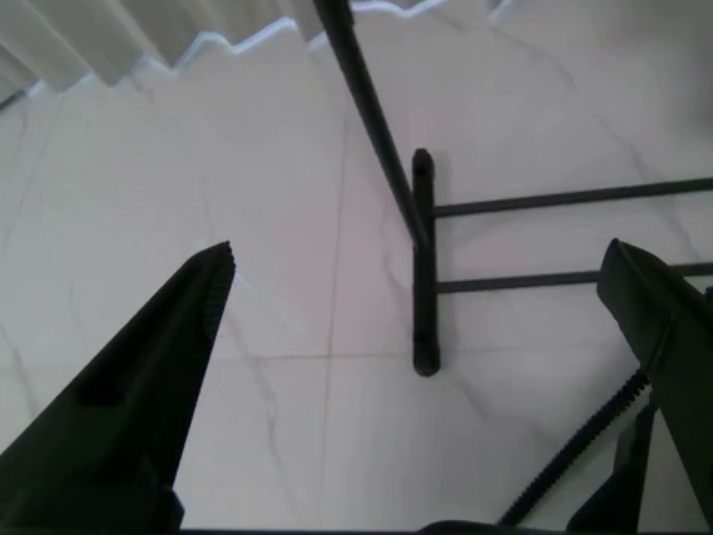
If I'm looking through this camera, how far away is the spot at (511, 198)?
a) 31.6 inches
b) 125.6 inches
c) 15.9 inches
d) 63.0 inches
a)
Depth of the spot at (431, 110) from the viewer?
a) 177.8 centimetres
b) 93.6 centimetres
b)
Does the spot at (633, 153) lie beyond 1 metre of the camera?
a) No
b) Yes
a)
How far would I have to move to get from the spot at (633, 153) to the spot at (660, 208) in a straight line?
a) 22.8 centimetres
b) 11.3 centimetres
b)
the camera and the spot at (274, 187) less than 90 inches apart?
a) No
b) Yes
b)
